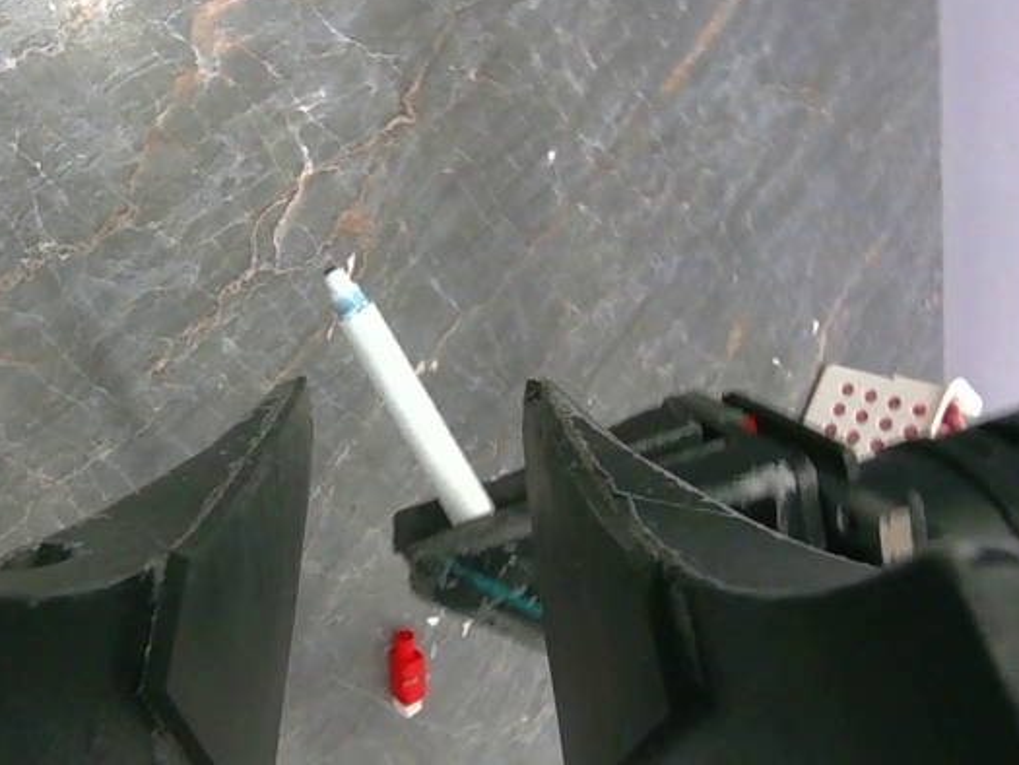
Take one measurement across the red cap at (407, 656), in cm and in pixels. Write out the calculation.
Actual span ~ 3.4 cm
Edge pixels: (407, 630), (407, 705)
Span in pixels = 705 - 630 = 75 px
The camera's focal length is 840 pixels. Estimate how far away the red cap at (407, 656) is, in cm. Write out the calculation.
Depth = focal length * actual span / span in pixels = 840 * 3.4 / 75 = 38.1 cm
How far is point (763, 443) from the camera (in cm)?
18.9
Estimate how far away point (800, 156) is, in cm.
50.0
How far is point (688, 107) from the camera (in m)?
0.424
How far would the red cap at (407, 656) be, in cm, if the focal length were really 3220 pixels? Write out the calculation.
Depth = focal length * actual span / span in pixels = 3220 * 3.4 / 75 = 146.0 cm
